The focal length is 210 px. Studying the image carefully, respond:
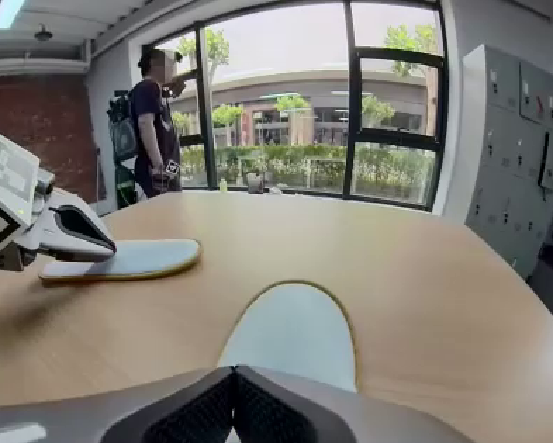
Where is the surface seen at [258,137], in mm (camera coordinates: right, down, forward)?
(-181, -930, 2313)

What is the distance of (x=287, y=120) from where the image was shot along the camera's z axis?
2179 millimetres

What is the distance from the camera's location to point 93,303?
172mm

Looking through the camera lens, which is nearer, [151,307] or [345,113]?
[151,307]

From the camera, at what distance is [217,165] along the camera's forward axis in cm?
253.7

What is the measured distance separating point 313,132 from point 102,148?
2921mm

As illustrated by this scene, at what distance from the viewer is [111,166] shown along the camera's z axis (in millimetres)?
2554

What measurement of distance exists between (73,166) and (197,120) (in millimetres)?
1941

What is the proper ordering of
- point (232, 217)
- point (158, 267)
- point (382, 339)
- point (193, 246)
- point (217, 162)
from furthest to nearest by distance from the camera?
point (217, 162)
point (232, 217)
point (193, 246)
point (158, 267)
point (382, 339)

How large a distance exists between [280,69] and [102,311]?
2488 mm

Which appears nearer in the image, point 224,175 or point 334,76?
point 334,76

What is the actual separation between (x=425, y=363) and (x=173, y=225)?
0.45 m

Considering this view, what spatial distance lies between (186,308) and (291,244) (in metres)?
0.19

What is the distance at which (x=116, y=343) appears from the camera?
0.13m

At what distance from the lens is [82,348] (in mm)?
116

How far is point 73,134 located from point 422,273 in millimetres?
3809

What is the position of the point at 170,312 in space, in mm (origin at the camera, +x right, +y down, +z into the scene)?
(-101, 87, 174)

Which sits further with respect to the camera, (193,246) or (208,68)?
(208,68)

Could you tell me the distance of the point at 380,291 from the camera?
221mm

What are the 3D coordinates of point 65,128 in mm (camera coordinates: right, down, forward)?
(-2793, -1468, 2024)

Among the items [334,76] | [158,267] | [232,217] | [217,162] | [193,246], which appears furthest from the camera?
[217,162]

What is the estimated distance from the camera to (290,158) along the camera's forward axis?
229.8 cm

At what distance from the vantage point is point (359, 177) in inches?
84.20
